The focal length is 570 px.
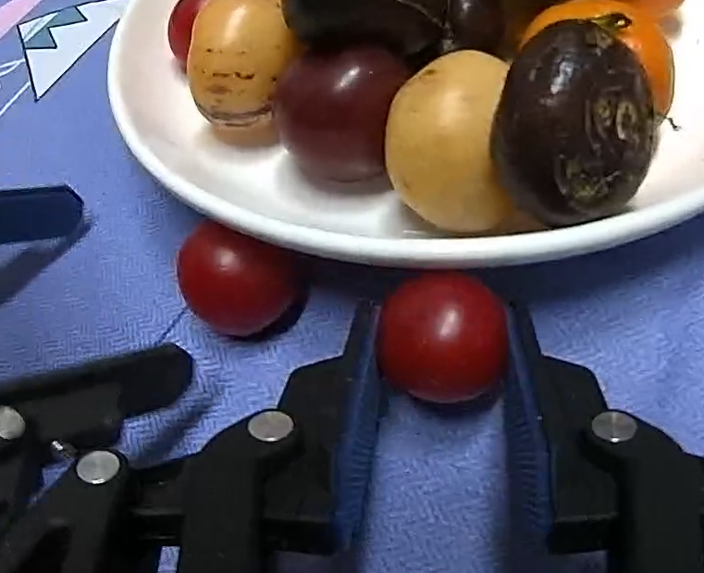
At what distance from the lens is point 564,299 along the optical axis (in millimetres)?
139

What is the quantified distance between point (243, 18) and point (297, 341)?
9.0 centimetres

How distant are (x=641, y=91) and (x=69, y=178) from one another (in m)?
0.203

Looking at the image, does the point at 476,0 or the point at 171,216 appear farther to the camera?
the point at 171,216

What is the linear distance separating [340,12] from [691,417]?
0.428 feet

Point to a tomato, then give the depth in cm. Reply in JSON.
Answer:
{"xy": [441, 336], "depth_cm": 10.8}

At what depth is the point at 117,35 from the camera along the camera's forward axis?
0.590ft

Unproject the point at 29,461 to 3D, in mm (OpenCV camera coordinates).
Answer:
(-63, 36, 94)

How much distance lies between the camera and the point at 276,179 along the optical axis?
0.167 metres

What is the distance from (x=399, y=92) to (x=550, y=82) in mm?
41

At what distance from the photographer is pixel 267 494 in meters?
0.077

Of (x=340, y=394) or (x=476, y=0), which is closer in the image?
(x=340, y=394)

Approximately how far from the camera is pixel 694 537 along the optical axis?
5.6 cm

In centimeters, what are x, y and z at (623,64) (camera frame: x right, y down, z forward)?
(5.4, -4.3, 9.7)

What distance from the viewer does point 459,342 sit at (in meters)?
0.107

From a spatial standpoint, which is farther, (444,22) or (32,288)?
(32,288)

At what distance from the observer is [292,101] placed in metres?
0.142

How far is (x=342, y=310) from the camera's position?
153mm
